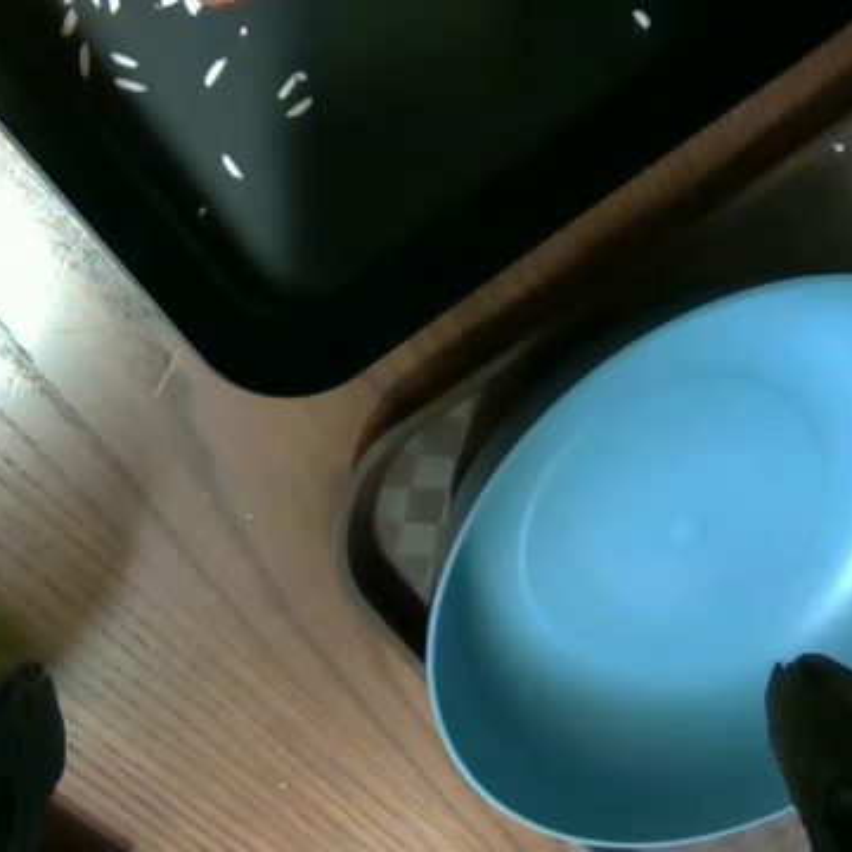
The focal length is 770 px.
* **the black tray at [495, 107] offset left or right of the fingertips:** Right by 2 cm.
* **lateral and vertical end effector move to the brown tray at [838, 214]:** Right by 13 cm and up by 3 cm.
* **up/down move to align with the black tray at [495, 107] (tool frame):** Up by 6 cm.
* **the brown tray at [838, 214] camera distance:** 23 cm.
